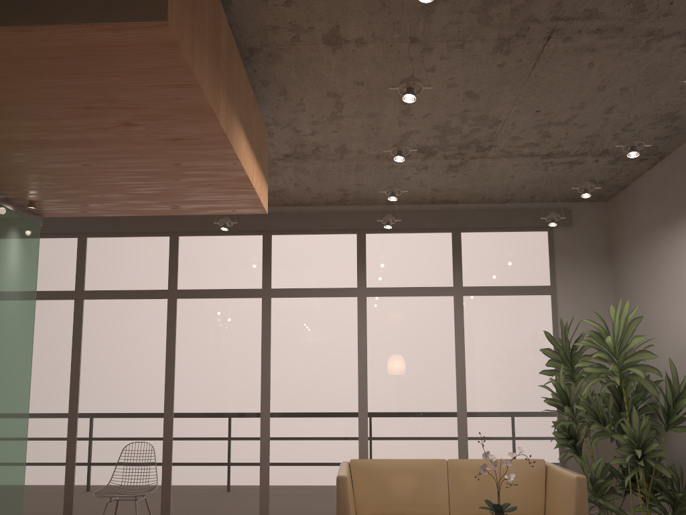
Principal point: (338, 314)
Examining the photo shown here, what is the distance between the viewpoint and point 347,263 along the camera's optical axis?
6.35 m

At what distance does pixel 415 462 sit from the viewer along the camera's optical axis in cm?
487

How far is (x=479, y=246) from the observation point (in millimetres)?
6316

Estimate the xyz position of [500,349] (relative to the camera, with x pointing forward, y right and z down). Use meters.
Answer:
(6.17, 1.68, 0.36)

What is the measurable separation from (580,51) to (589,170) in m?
2.10

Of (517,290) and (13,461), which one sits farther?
(517,290)

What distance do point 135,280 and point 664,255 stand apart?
520 centimetres

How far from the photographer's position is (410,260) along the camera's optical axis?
20.8 ft

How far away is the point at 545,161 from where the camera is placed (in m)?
5.23

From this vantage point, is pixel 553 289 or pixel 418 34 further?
pixel 553 289

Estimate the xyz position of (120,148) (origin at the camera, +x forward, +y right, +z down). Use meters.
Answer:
(3.00, -1.11, -0.84)

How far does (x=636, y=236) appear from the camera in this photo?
569 cm

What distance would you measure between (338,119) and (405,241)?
2193mm

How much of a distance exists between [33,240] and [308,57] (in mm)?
2228

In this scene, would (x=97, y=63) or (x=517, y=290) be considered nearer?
(x=97, y=63)

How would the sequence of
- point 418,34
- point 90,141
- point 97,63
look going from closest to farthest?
1. point 97,63
2. point 90,141
3. point 418,34

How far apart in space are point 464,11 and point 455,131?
1488 mm

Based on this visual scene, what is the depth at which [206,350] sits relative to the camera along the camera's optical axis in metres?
6.28

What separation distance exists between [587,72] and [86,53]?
302 cm

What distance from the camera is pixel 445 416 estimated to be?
6103 millimetres

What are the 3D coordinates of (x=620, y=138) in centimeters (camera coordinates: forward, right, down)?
(475, 226, -142)

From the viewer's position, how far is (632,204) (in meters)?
5.78

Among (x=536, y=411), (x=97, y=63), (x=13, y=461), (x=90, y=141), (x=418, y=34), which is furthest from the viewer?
(x=536, y=411)
